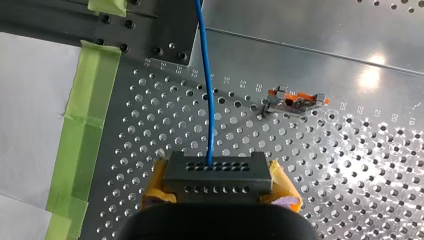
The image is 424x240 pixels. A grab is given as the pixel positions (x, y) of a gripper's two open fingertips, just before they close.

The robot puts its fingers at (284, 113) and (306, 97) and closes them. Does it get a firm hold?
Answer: No

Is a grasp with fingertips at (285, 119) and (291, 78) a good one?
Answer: Yes

